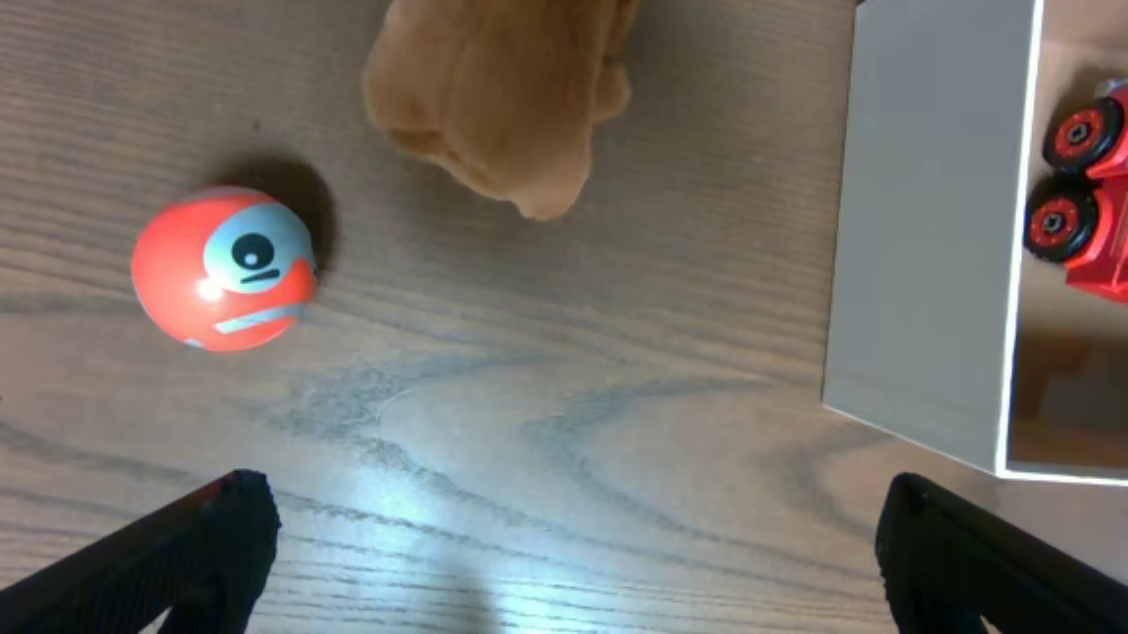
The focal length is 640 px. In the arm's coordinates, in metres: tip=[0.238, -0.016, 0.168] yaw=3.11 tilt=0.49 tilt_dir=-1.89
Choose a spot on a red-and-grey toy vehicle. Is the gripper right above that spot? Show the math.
Red-and-grey toy vehicle: pixel (1107, 203)
Going straight down, the gripper lands at: (505, 361)
Error right in the picture: about 0.252 m
Error up in the picture: about 0.070 m
Picture right, in the arm's axes = (cos(yaw), sin(yaw)) = (cos(3.11), sin(3.11)) = (-1.000, 0.032)
Picture up, in the arm's axes = (-sin(yaw), cos(yaw)) = (-0.032, -1.000)
Move = error right * picture right + error up * picture up = 0.252 * (-1.000, 0.032) + 0.070 * (-0.032, -1.000) = (-0.254, -0.062) m
Goal = tip + move = (0.238, -0.016) + (-0.254, -0.062) = (-0.016, -0.078) m
Length of the move = sqrt((-0.254)^2 + (-0.062)^2) = 0.261 m
Lined up (within 0.02 m)? 0.261 >= 0.02, so no
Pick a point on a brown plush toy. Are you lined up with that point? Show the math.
Brown plush toy: pixel (495, 79)
Going straight down, the gripper lands at: (505, 361)
Error right in the picture: about -0.008 m
Error up in the picture: about 0.097 m
Picture right, in the arm's axes = (cos(yaw), sin(yaw)) = (cos(3.11), sin(3.11)) = (-1.000, 0.032)
Picture up, in the arm's axes = (-sin(yaw), cos(yaw)) = (-0.032, -1.000)
Move = error right * picture right + error up * picture up = -0.008 * (-1.000, 0.032) + 0.097 * (-0.032, -1.000) = (0.005, -0.097) m
Goal = tip + move = (0.238, -0.016) + (0.005, -0.097) = (0.243, -0.113) m
Length of the move = sqrt(0.005^2 + (-0.097)^2) = 0.097 m
Lined up (within 0.02 m)? 0.097 >= 0.02, so no
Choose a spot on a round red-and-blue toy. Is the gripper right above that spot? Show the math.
Round red-and-blue toy: pixel (223, 249)
Going straight down, the gripper lands at: (505, 361)
Error right in the picture: about -0.094 m
Error up in the picture: about 0.043 m
Picture right, in the arm's axes = (cos(yaw), sin(yaw)) = (cos(3.11), sin(3.11)) = (-1.000, 0.032)
Picture up, in the arm's axes = (-sin(yaw), cos(yaw)) = (-0.032, -1.000)
Move = error right * picture right + error up * picture up = -0.094 * (-1.000, 0.032) + 0.043 * (-0.032, -1.000) = (0.093, -0.046) m
Goal = tip + move = (0.238, -0.016) + (0.093, -0.046) = (0.331, -0.062) m
Length of the move = sqrt(0.093^2 + (-0.046)^2) = 0.104 m
Lined up (within 0.02 m)? 0.104 >= 0.02, so no
